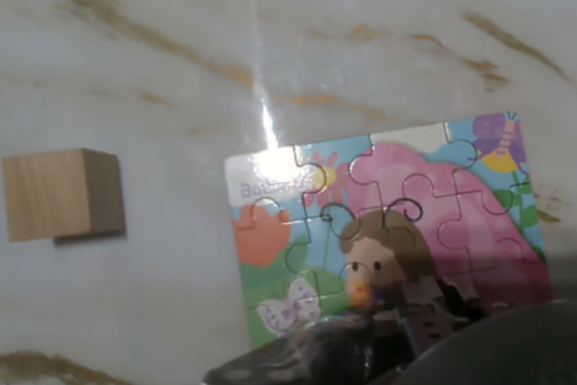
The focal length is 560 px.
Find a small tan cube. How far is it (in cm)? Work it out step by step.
Location: (63, 185)
Edge pixels: (59, 152), (67, 235)
Size in pixels = √((67 - 59)² + (235 - 152)²) = 83 px
Real size ≈ 2.9 cm
Distance from the camera = focal length × real size / size in pixels = 560 × 2.9 / 83 = 19.6 cm
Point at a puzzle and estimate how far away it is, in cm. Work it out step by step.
Location: (374, 210)
Edge pixels: (238, 253), (534, 206)
Size in pixels = √((534 - 238)² + (253 - 206)²) = 300 px
Real size ≈ 11.9 cm
Distance from the camera = focal length × real size / size in pixels = 560 × 11.9 / 300 = 22.2 cm
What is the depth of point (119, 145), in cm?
22.4
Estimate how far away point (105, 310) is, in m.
0.219
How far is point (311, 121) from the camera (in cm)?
22.6
